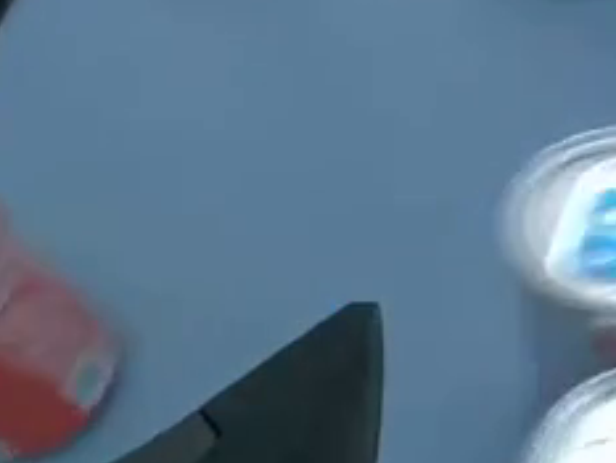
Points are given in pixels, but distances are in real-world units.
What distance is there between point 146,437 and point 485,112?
19.7 centimetres

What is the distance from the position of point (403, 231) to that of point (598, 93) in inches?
4.49

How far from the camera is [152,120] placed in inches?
17.58

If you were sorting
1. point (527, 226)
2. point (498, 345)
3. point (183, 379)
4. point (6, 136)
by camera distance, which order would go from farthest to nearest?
1. point (6, 136)
2. point (183, 379)
3. point (498, 345)
4. point (527, 226)

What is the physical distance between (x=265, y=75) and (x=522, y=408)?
22.5 centimetres

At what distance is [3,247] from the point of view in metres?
0.298

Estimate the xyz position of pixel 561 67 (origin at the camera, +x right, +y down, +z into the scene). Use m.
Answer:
(0.121, -0.079, 0.397)

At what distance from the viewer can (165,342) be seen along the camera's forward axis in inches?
14.42

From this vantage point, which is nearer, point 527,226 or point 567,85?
point 527,226

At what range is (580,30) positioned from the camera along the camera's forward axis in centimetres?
40.8

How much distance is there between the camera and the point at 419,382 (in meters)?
0.321

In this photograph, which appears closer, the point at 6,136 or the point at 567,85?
the point at 567,85

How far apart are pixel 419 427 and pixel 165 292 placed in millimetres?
128

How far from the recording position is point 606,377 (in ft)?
0.586

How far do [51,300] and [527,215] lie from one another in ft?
0.604

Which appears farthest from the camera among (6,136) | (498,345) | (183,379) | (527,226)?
(6,136)

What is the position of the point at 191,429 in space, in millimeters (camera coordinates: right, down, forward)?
(-9, 16, 76)

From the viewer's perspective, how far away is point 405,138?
0.396 metres

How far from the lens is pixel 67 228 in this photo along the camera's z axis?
16.47 inches

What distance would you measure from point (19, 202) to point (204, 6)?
0.468ft

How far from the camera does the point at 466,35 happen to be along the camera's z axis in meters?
0.426

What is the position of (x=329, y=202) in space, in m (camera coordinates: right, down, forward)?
(0.011, -0.013, 0.386)
